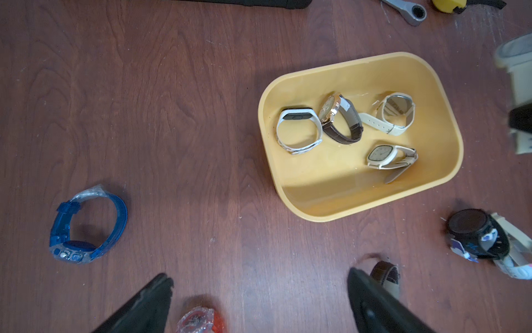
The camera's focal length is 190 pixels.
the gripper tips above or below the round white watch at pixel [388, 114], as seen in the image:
Below
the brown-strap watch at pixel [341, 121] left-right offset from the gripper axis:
Right 121 millimeters
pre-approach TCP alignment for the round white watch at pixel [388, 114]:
Right 200 millimeters, then up 28 millimeters
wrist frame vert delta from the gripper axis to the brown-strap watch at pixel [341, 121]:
Up 20 millimeters
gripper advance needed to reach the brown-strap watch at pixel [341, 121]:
226 millimeters
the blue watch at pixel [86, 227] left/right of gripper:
Left
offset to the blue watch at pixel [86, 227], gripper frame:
Left 218 millimeters, then down 76 millimeters, then forward 112 millimeters
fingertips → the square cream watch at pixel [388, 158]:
242 millimeters
